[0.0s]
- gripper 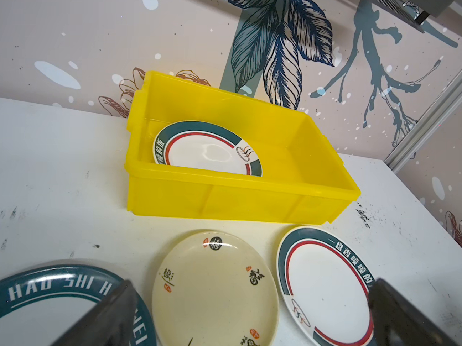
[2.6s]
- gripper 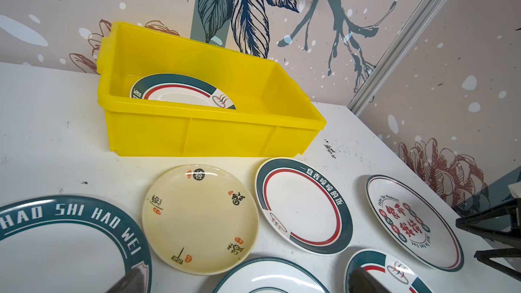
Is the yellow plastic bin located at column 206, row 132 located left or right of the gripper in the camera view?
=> Left.
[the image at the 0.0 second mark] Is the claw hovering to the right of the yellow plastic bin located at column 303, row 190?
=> No.
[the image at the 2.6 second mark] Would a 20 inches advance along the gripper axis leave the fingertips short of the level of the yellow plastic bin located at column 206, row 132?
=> No.
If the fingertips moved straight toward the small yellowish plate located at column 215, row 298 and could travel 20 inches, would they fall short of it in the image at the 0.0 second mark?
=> No.
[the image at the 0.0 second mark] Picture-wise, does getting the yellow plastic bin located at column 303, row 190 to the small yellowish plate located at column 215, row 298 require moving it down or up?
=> Down.
